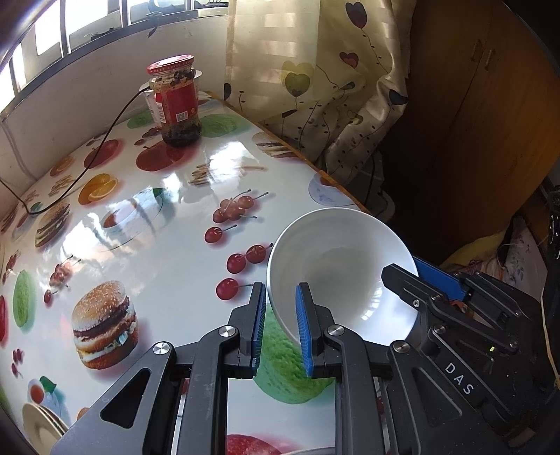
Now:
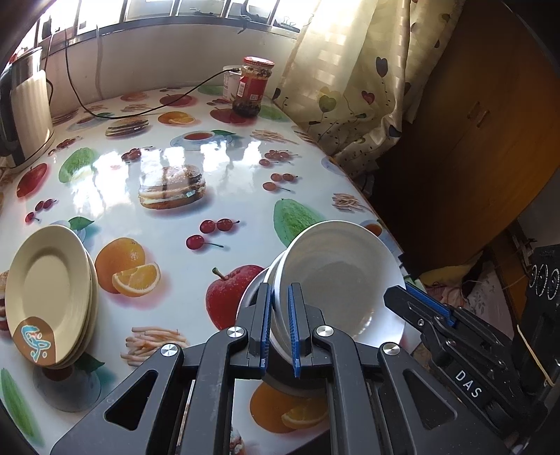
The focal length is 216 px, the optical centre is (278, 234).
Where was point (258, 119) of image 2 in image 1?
[203, 142]
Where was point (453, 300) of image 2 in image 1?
[491, 272]
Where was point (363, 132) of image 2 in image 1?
[357, 107]
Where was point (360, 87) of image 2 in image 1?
[336, 49]
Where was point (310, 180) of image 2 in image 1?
hidden
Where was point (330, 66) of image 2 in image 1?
[284, 31]
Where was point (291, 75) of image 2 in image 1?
[237, 60]
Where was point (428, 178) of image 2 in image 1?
[443, 140]
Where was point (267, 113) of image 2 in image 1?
[216, 127]
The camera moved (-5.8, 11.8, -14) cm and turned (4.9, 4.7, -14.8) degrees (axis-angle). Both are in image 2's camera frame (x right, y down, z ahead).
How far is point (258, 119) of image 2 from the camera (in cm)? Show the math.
Match in image 1: (203, 142)
Lens distortion: too large to triangulate
Depth ≈ 43.5 cm
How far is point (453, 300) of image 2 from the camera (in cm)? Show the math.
Match in image 1: (491, 272)
Lens distortion: too large to triangulate
Depth ≈ 68.0 cm
